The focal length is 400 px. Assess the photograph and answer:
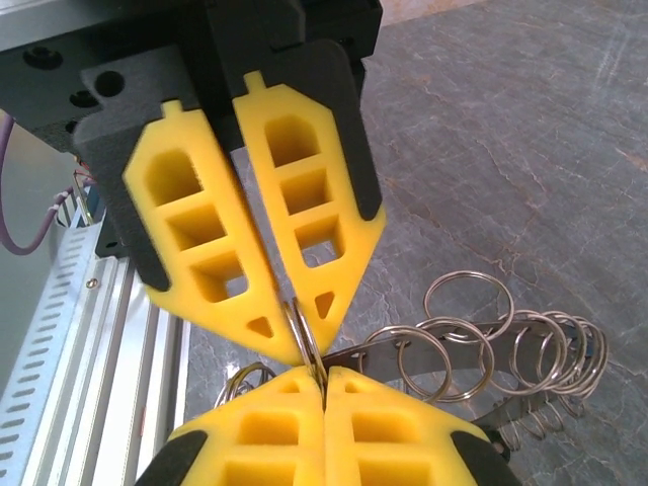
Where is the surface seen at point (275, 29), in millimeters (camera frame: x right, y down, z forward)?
(-11, -45, 84)

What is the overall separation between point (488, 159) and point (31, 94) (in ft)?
1.165

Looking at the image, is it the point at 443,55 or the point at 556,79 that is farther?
the point at 443,55

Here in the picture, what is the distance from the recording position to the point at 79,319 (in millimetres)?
332

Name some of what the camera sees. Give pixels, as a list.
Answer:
- keyring (443, 353)

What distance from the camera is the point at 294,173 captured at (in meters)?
0.088

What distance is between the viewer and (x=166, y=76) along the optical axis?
8.5 centimetres

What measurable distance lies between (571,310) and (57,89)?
0.295 m

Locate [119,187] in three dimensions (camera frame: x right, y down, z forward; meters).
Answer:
(-0.044, -0.011, 0.084)

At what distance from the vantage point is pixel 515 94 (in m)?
0.421

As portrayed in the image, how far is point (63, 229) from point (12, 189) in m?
0.137

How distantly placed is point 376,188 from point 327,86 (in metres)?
0.025

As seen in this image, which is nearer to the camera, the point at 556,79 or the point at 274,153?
the point at 274,153

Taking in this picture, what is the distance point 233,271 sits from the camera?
10.1cm

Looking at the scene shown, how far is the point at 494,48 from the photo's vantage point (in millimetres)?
490

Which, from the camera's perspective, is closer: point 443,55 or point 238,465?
point 238,465

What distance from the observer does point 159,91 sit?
0.084 m

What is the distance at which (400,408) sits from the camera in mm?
71
